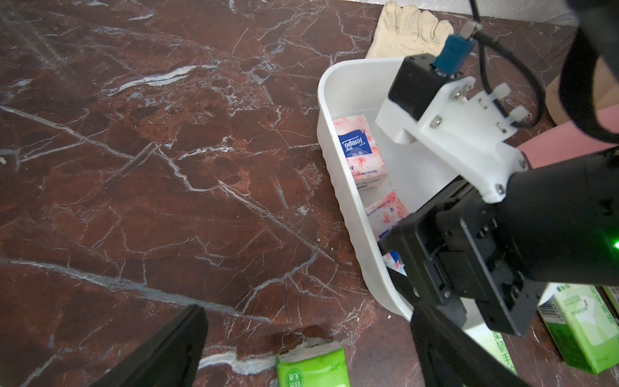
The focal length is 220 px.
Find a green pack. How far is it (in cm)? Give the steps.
Location: (311, 369)
Opposite edges: (276, 363), (346, 363)
Apparent size = 346 - 276 = 70 px
Real size ~ 5.0 cm
Depth = focal length * real size / apparent size = 220 * 5.0 / 70 = 15.7 cm
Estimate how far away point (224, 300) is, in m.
0.18
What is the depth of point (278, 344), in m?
0.18
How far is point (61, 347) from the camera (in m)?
0.16
